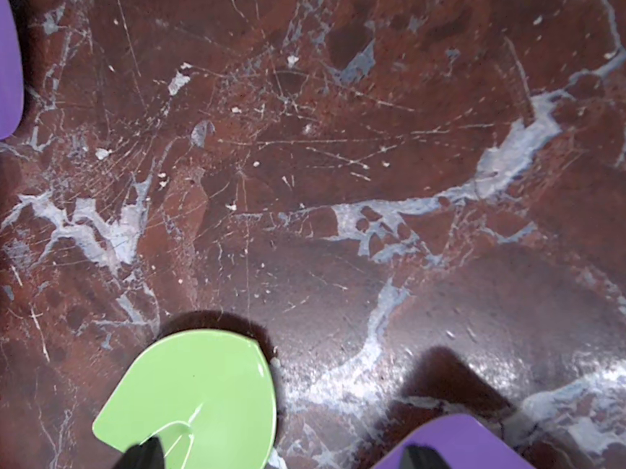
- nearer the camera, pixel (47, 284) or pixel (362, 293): Pixel (362, 293)
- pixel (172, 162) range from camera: 8.2 inches
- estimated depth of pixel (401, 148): 7.1 inches
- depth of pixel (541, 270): 7.0 inches
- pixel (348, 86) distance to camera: 7.1 inches
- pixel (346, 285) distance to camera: 7.9 inches
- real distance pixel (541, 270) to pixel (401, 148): 2.5 inches
